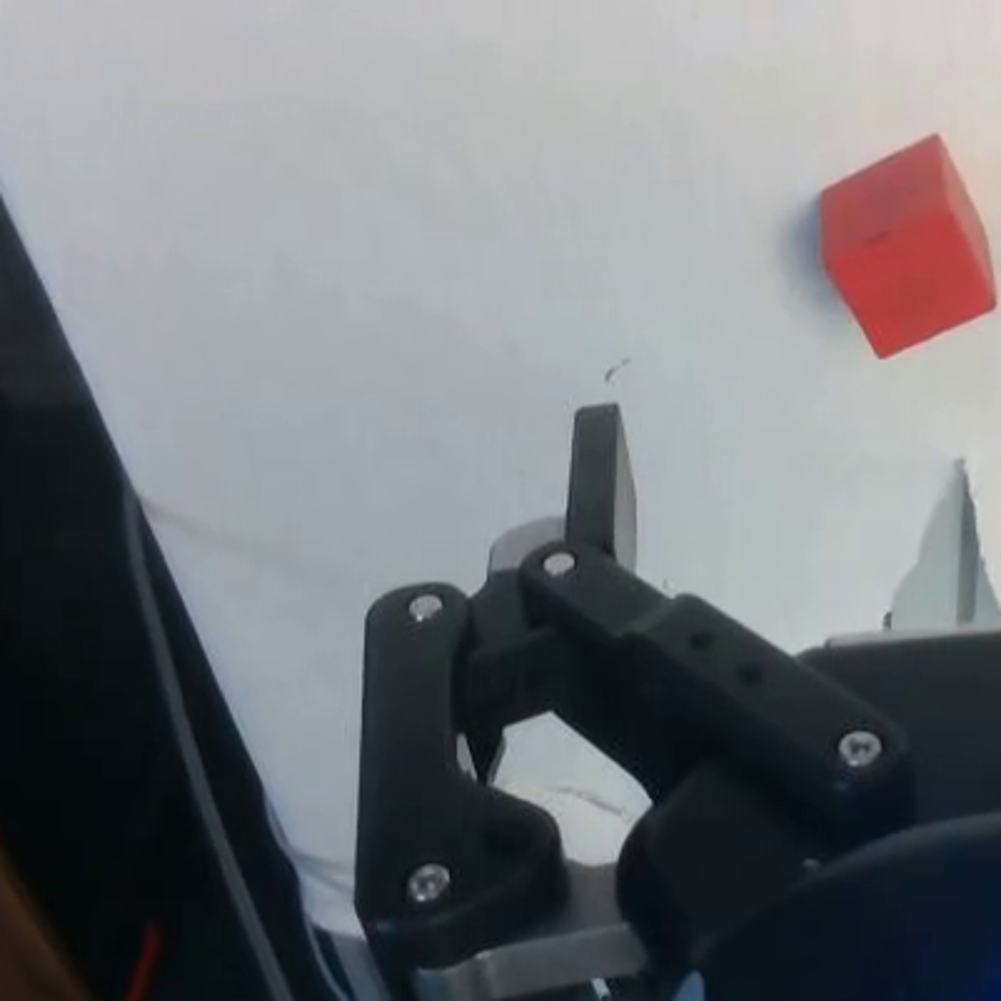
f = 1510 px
the red cube breadth = 2.3 inches
